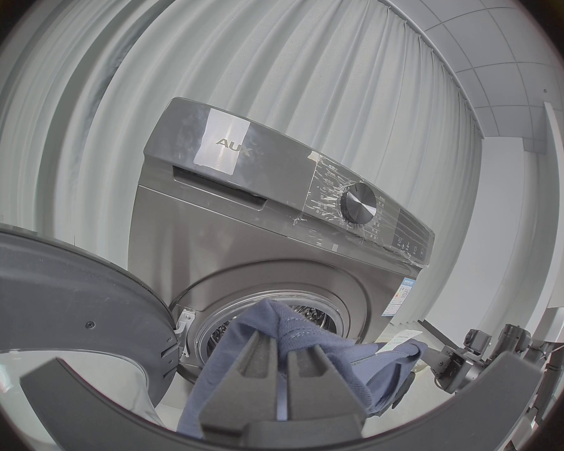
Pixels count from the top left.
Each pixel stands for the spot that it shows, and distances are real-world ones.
The straight-line distance between pixel column 217, row 138 and pixel column 416, row 319 is 104.2 inches.
Between pixel column 337, row 250 and pixel column 194, row 142, the object deeper in the scene is pixel column 337, row 250.
Of pixel column 146, row 310 and pixel column 416, row 319, nearest the camera position is pixel column 146, row 310.
For pixel column 392, row 132 versus pixel column 171, row 172, closer to the camera is pixel column 171, row 172.
Pixel column 217, row 138 lies at roughly 6.7 inches from the camera.
A string stretched from pixel column 194, row 142 to pixel column 171, row 172 would measure 1.8 inches.
